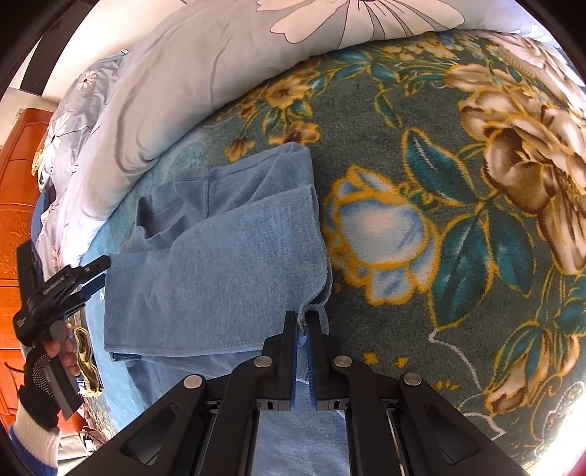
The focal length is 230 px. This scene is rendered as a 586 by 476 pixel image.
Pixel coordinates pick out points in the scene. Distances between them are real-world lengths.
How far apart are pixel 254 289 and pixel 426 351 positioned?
4.41 inches

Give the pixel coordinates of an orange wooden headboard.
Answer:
[15,205]

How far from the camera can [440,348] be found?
0.105 metres

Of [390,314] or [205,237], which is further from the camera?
[205,237]

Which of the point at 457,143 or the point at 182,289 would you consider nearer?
the point at 457,143

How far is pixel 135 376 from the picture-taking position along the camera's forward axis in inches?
8.79

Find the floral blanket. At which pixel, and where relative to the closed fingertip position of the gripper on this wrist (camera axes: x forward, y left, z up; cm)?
(458,227), offset (-2.2, -9.4, 5.3)

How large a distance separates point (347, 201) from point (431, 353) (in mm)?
108

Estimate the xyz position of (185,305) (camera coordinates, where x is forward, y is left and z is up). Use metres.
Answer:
(0.159, 0.088, -0.040)

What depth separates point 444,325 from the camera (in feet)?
0.346

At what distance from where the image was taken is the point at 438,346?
0.346 ft

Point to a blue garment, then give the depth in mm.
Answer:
(220,256), 147 mm

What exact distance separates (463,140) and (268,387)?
0.177 m

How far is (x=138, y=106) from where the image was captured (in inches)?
7.90

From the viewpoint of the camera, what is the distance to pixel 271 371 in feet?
0.237

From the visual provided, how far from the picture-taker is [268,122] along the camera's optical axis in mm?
167

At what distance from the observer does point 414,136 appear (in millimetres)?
120

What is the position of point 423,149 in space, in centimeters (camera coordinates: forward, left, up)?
(11.7, -8.2, 6.8)

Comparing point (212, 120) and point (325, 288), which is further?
point (212, 120)

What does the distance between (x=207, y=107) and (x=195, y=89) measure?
0.083ft
